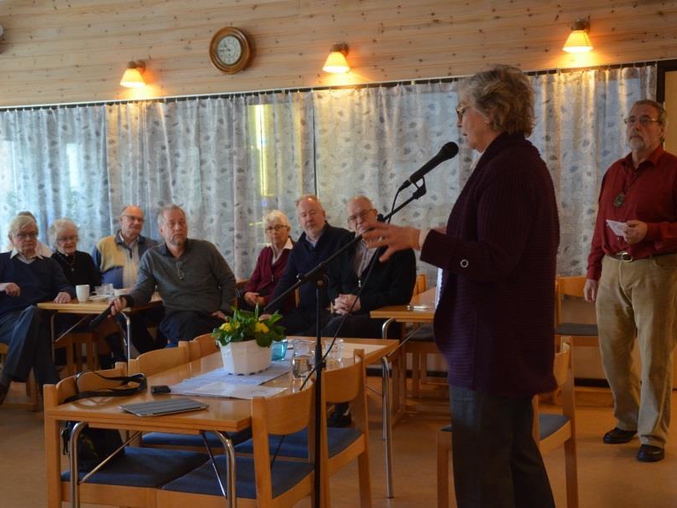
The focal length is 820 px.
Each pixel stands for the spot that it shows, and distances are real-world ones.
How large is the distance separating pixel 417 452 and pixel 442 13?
318 centimetres

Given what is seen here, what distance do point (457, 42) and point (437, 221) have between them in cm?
128

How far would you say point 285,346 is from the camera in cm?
322

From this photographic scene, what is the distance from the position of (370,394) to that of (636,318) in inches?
80.1

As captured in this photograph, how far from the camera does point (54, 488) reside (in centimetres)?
242

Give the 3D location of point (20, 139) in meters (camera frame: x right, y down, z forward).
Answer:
(-2.70, -0.97, 6.91)

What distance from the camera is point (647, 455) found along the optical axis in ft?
12.9

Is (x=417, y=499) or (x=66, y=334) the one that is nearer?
(x=417, y=499)

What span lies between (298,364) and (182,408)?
1.80 feet

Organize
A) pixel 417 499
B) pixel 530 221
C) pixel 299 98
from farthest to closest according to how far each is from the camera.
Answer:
pixel 299 98 > pixel 417 499 > pixel 530 221

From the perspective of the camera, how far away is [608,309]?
4098 mm

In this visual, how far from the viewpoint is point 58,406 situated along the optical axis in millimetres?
2408

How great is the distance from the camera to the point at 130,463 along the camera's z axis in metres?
2.60

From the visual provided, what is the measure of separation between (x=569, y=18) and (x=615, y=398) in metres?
2.68

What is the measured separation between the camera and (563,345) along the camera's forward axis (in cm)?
304

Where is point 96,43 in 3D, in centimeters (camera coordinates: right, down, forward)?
(-199, -173, 670)

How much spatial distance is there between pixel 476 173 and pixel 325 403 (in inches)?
33.4

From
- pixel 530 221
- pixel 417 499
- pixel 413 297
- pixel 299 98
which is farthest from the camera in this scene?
pixel 299 98

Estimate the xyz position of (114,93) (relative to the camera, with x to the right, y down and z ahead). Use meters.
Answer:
(-1.84, -1.31, 6.68)

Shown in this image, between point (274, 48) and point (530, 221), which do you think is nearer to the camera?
point (530, 221)

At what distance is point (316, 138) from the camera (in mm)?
6170

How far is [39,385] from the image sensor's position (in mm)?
5286

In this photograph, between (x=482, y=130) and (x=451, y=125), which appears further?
(x=451, y=125)
